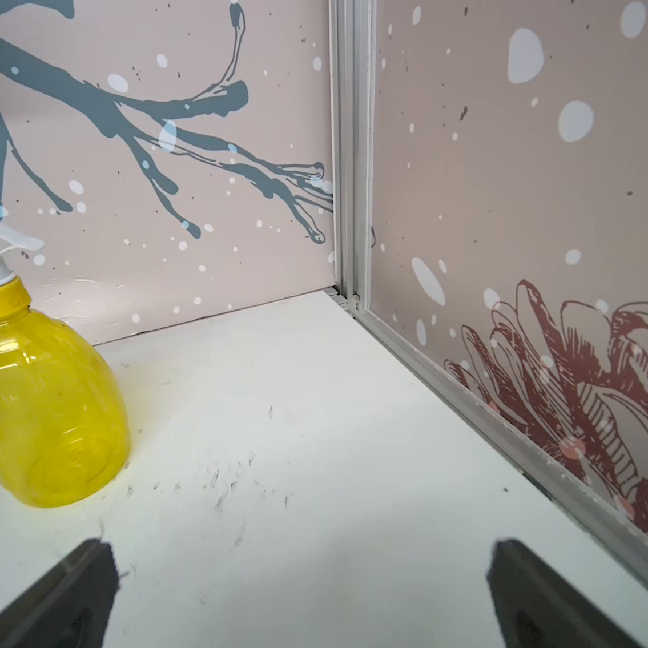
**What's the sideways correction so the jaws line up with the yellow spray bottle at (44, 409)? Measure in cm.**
Just about 15.8 cm left.

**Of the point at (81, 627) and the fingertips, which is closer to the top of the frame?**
The fingertips are closer to the top edge than the point at (81, 627).

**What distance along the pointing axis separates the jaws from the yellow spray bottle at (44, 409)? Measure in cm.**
About 12.6 cm.

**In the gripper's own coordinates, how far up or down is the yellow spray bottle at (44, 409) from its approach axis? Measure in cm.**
Go 5.1 cm down.

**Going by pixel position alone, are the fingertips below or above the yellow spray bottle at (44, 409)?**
In the picture, the fingertips are below the yellow spray bottle at (44, 409).

